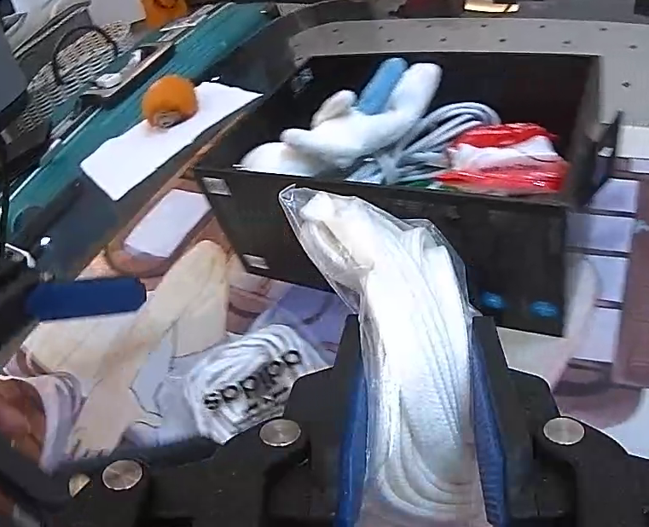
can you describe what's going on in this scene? a gripper is holding a clear plastic bag with a bundle of white cord-like material in it. behind it is a black container with a grey cable, a red and white package and some white and blue items inside. the surface underneath is covered in a printed picture, and there's a green area with assorted stuff off to the left.
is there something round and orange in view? yes, there's a small round orange thing on a white sheet.
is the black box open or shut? open at the top
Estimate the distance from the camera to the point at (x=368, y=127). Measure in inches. 9.7
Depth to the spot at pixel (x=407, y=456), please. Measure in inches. 3.9
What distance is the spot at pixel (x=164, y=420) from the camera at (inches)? 9.4
